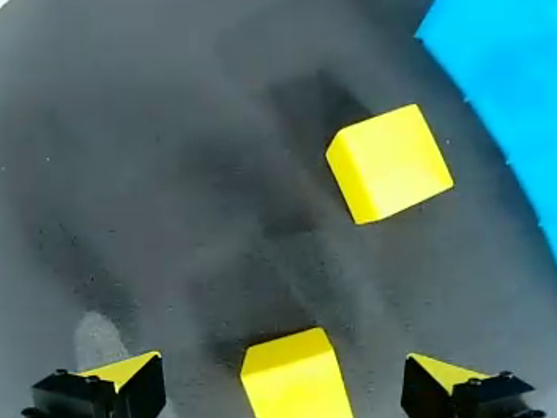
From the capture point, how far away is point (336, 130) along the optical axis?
131 millimetres

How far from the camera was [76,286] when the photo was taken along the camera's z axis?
0.121 metres

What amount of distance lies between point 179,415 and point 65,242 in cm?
9.0

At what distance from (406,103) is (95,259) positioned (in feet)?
0.487

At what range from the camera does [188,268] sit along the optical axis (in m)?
0.124

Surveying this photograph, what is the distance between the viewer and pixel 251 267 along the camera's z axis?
12.4 cm

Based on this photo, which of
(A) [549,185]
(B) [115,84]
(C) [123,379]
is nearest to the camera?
(C) [123,379]

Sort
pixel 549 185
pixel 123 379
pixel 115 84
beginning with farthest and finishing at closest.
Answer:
pixel 115 84
pixel 549 185
pixel 123 379

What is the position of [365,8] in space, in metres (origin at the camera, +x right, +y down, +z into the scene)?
(0.042, -0.100, 0.139)

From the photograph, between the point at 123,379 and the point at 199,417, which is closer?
the point at 123,379

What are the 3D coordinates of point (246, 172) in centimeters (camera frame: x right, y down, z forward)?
(-1.2, -1.4, 12.8)

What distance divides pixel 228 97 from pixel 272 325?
0.307 feet

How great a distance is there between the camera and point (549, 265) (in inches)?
5.01

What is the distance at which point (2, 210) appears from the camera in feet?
0.406

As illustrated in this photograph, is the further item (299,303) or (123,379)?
(299,303)

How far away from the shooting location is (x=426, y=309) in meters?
0.124

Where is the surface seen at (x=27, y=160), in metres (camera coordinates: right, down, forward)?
(-0.121, -0.027, 0.127)

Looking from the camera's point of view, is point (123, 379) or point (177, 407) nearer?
point (123, 379)

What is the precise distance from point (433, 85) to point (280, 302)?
11.7 centimetres

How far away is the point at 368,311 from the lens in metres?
0.123

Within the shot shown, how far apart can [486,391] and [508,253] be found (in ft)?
0.294

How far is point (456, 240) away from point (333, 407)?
8.6cm

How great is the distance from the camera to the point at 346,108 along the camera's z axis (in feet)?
0.433
